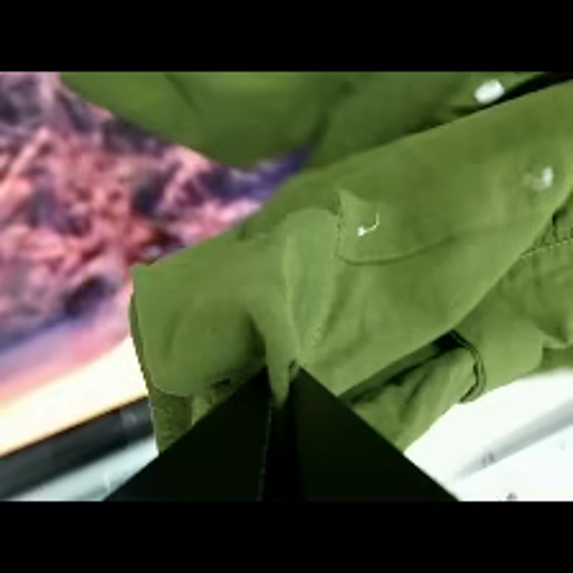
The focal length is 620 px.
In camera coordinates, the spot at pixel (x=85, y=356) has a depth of 37 centimeters.
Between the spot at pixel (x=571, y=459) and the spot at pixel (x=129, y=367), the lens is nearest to the spot at pixel (x=129, y=367).
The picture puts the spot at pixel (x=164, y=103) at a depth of 34 centimeters.
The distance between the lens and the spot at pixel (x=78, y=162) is 34 centimeters.
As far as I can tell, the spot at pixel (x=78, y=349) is 36 centimeters from the camera.
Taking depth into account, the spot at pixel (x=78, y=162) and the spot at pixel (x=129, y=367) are 12 centimeters apart.
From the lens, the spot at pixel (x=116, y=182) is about 34 centimeters away.
